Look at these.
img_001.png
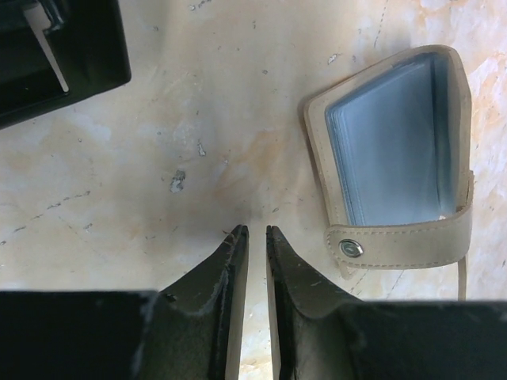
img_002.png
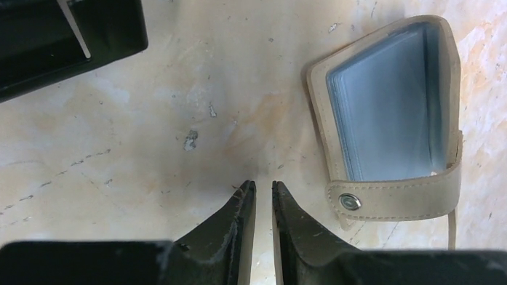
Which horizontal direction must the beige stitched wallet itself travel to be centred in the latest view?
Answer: Left
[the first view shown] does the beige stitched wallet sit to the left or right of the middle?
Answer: Right
